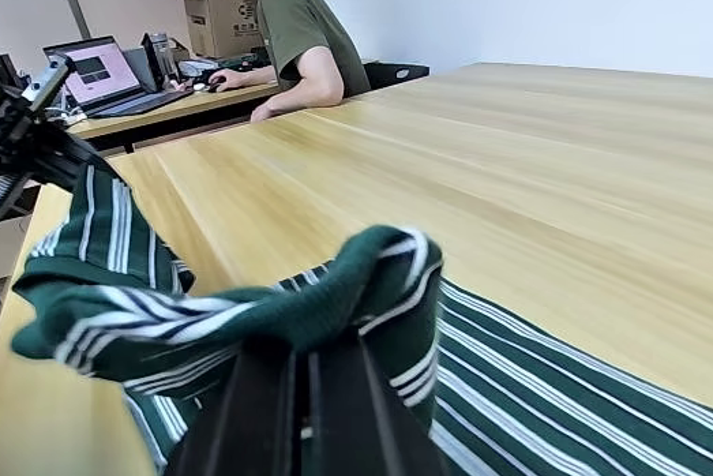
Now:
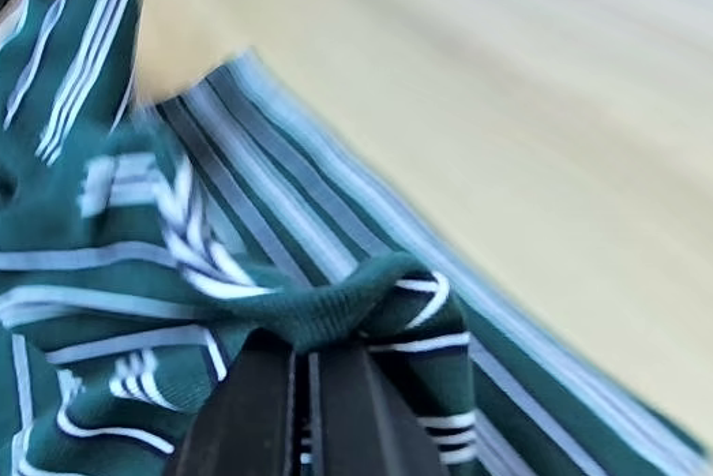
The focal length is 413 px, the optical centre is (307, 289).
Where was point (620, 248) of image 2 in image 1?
[658, 317]
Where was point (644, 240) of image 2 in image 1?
[671, 311]
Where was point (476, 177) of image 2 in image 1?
[548, 285]
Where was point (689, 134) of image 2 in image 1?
[678, 245]
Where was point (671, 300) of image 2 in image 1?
[700, 343]
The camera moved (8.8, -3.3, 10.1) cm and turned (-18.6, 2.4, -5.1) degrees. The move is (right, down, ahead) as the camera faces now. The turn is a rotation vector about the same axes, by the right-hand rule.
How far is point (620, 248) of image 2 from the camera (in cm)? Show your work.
In image 1: (658, 317)
Lens distortion: small
Corrected for the turn = (658, 317) rotated by (18.6, -2.4, 5.1) degrees = (638, 213)
Shift in y = 213 - 248 = -35 px
Pixels from centre = 213 - 289 = -76 px
Depth = (focal length · move down - pixels from centre · move ahead) / shift = (413 · (-3.3) - (-76) · 10.1) / (-35) = (-1362.9 - (-767.6)) / (-35) = -595.3 / (-35) = 17.0 cm
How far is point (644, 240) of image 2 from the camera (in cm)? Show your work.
In image 1: (671, 311)
Lens distortion: small
Corrected for the turn = (671, 311) rotated by (18.6, -2.4, 5.1) degrees = (652, 208)
Shift in y = 208 - 240 = -32 px
Pixels from centre = 208 - 289 = -81 px
Depth = (focal length · move down - pixels from centre · move ahead) / shift = (413 · (-3.3) - (-81) · 10.1) / (-32) = (-1362.9 - (-818.1)) / (-32) = -544.8 / (-32) = 17.0 cm
